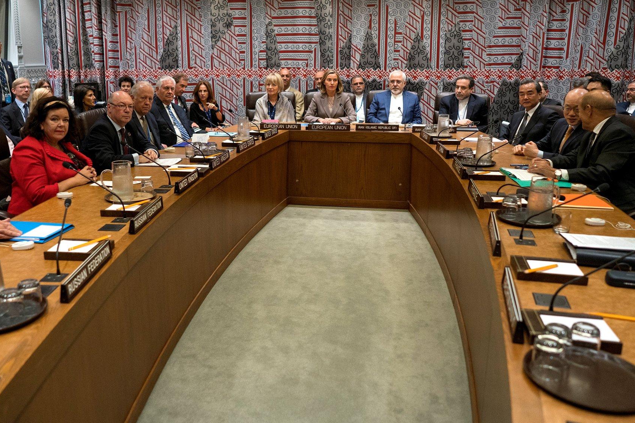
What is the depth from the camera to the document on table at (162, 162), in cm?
325.4
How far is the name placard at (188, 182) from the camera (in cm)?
264.1
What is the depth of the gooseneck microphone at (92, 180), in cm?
285.9
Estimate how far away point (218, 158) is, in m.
3.271
